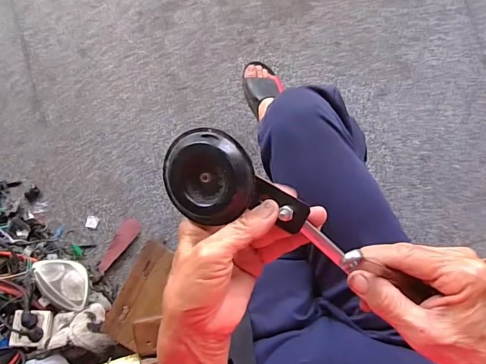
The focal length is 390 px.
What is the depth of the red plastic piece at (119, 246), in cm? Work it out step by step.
Edges: (136, 219), (100, 273)
Real span ≈ 17.0 cm
Span in the image = √((136 − 100)² + (273 − 219)²) = 65 px
Distance from the camera = focal length × real span ÷ span in the image = 390 × 17.0 ÷ 65 = 102.0 cm
